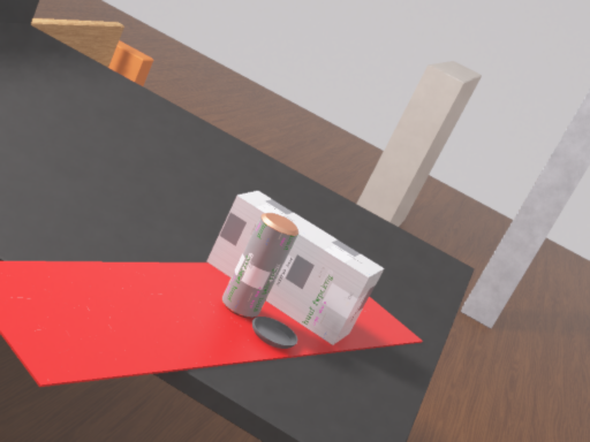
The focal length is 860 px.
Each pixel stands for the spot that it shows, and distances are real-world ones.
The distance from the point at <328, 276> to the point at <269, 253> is 108 millimeters.
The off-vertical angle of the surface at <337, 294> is 0 degrees.
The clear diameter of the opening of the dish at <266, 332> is 59 millimeters.
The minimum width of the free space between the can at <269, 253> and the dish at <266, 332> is 7 millimeters.
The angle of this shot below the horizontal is 18 degrees.
